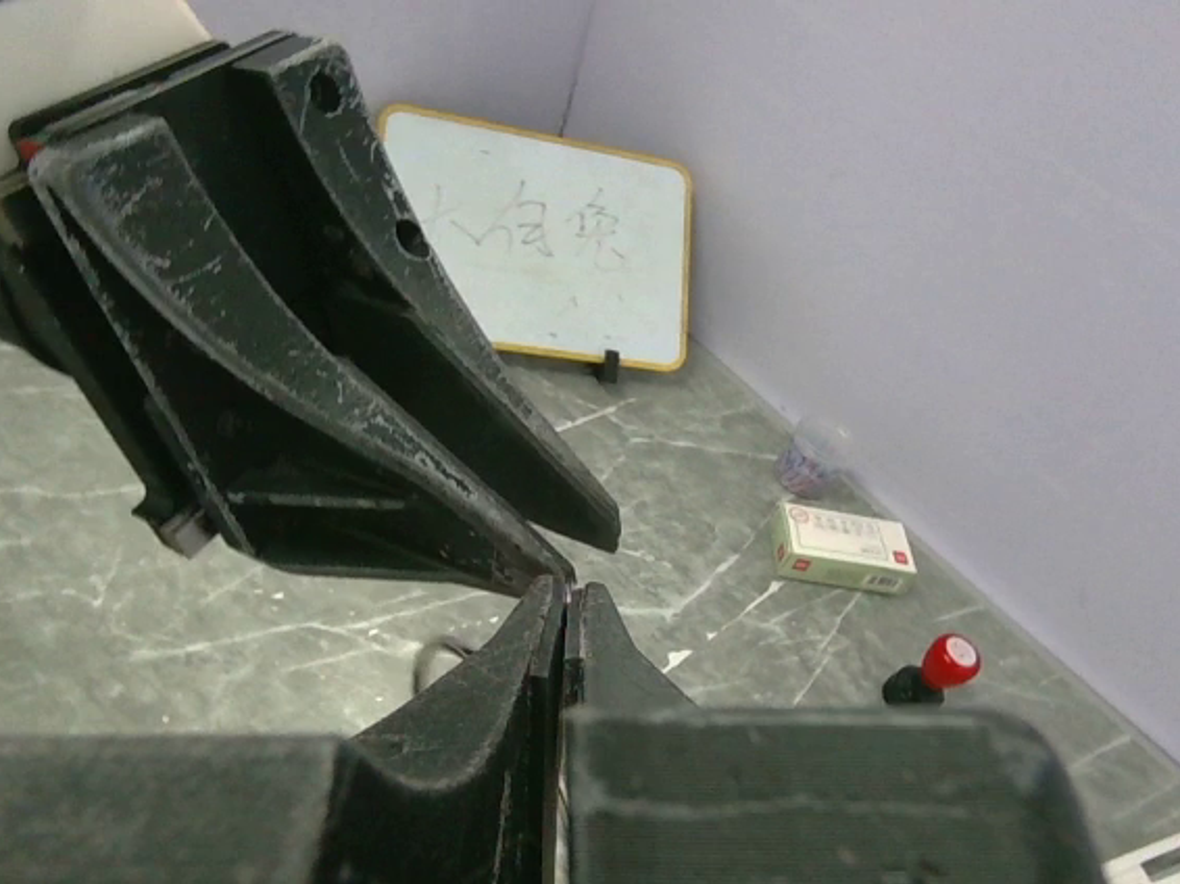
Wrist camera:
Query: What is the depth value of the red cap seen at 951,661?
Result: Estimated at 57.0 centimeters.
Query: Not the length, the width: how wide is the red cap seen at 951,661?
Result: Probably around 3.9 centimeters.
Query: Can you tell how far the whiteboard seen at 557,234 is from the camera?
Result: Its depth is about 75.9 centimeters.
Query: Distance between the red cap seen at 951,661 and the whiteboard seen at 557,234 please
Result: Close to 49.5 centimeters.
